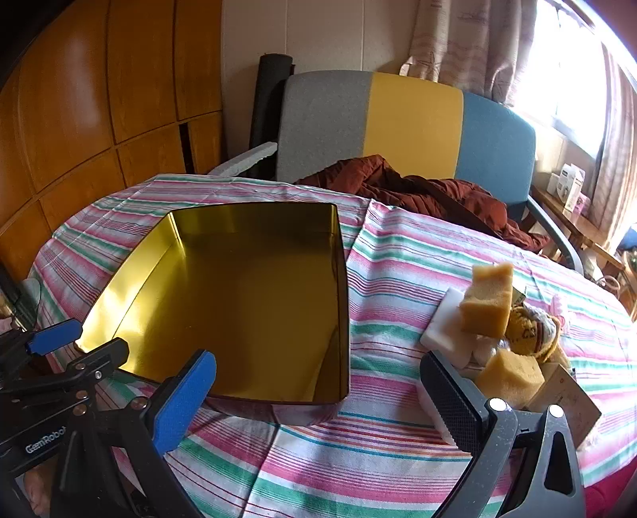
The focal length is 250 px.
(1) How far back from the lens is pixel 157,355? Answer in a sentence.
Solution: It's 8.2in away.
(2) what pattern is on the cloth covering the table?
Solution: multicoloured stripes
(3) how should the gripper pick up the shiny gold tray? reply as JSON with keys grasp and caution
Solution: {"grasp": "pinch one side wall at the rim", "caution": "use light force and avoid scratching the shiny surface"}
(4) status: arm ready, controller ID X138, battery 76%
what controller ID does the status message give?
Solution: The controller ID is X138.
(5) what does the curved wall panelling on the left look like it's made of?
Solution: varnished wood
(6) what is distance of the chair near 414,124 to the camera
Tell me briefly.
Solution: Estimated at 29.0in.
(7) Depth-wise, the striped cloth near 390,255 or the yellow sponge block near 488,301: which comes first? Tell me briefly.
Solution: The yellow sponge block.
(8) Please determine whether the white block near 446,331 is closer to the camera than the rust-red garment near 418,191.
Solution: Yes
